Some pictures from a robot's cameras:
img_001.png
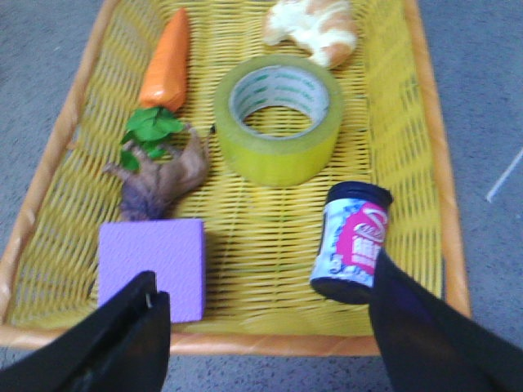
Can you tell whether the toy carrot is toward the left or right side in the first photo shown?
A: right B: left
B: left
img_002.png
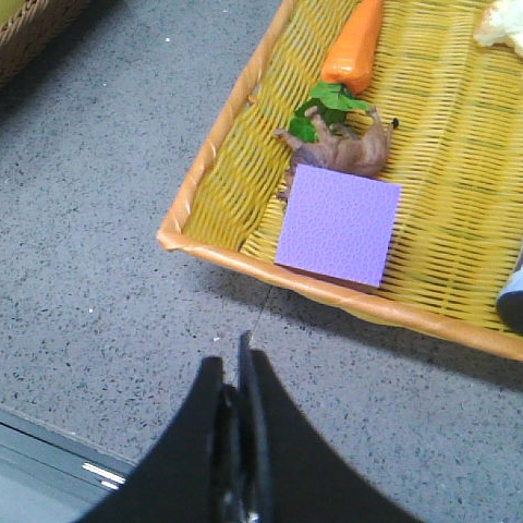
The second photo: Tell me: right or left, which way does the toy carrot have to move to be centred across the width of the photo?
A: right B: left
B: left
